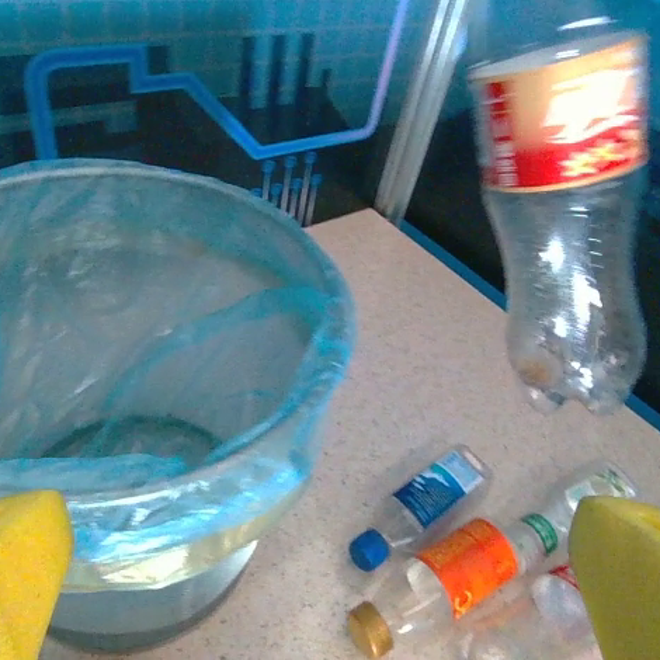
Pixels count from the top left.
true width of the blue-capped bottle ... 4.4 cm.
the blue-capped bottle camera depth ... 51.5 cm.
